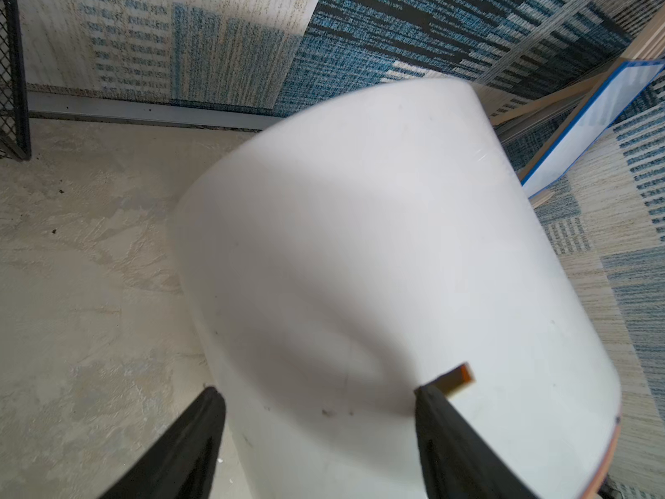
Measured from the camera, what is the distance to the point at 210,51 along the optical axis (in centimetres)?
28.2

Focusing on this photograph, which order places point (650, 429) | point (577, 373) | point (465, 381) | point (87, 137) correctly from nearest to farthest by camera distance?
point (465, 381) → point (577, 373) → point (87, 137) → point (650, 429)

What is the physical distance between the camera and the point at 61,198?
240 mm

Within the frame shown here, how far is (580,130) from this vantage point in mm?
375

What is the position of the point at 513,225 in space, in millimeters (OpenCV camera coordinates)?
(79, -10, 125)

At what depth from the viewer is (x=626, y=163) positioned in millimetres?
517

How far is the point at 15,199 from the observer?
0.224m

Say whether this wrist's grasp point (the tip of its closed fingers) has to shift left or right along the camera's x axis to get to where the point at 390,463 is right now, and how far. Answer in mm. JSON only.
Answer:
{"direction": "right", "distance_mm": 22}

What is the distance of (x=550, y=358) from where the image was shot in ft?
0.375

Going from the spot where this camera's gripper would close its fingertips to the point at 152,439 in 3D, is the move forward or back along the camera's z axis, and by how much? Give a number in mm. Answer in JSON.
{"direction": "forward", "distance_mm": 141}

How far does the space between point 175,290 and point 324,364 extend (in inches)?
9.16

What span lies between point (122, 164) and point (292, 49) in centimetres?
21.5

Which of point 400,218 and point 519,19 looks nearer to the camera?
point 400,218

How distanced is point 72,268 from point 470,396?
0.306 meters

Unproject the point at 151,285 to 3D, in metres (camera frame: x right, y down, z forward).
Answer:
(-0.173, 0.032, 0.260)

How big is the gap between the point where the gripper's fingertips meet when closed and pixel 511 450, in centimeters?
6.7

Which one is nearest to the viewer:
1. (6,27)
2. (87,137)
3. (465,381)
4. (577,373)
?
(465,381)

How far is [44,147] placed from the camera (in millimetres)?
241

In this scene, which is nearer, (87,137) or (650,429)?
(87,137)

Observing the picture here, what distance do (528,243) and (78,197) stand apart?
1.132ft

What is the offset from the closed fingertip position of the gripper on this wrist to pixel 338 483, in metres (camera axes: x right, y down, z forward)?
(0.006, 0.025, -0.001)

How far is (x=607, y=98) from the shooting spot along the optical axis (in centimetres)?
33.9

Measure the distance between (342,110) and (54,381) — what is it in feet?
0.952

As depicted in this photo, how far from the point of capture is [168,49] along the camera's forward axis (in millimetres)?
266

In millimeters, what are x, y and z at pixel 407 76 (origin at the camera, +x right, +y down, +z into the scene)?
(110, -238, 409)

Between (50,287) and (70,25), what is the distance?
0.684ft

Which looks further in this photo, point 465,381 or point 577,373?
point 577,373
